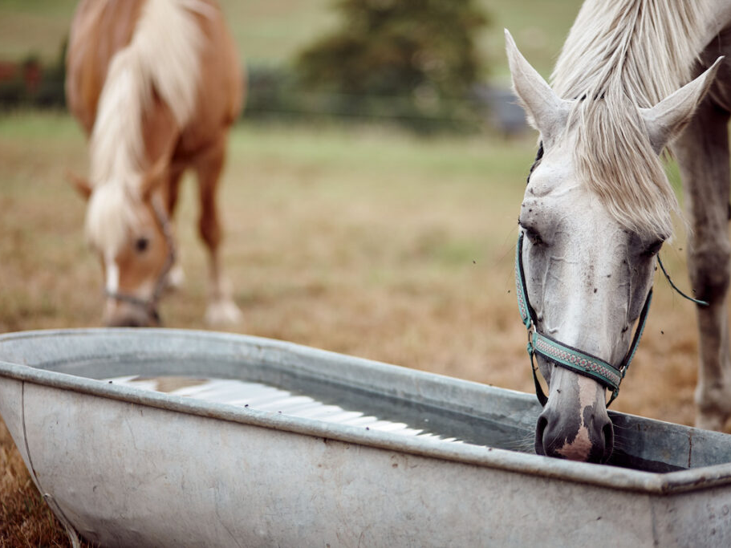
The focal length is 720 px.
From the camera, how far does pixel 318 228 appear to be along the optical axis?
7.78m

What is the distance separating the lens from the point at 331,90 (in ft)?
104

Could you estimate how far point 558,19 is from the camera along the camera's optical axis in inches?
2315

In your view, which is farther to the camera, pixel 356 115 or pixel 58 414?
pixel 356 115

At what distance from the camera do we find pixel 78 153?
11.0 metres

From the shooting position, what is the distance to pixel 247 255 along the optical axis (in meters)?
6.57

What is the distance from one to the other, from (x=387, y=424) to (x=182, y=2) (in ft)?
11.9

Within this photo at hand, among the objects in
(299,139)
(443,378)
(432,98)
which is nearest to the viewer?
(443,378)

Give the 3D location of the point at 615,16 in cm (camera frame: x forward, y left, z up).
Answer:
(210, -73, 75)

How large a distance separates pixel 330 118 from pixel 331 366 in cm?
1958

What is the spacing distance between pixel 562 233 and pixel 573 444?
50cm

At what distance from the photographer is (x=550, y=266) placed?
1.78m

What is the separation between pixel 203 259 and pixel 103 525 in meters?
4.68

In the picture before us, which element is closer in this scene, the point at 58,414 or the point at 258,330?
the point at 58,414

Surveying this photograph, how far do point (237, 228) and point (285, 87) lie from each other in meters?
18.0

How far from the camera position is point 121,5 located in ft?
15.4

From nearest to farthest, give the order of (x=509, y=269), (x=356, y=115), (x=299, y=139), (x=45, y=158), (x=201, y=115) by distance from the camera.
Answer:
(x=201, y=115)
(x=509, y=269)
(x=45, y=158)
(x=299, y=139)
(x=356, y=115)

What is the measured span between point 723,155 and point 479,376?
5.53ft

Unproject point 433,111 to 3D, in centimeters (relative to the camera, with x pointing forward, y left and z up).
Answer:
(2697, -254, 604)

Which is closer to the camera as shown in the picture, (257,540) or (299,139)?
(257,540)

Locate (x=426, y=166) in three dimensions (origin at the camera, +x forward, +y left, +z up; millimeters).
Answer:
(13854, -1168, 2058)

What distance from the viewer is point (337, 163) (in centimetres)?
1307

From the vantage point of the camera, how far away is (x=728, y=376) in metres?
2.98
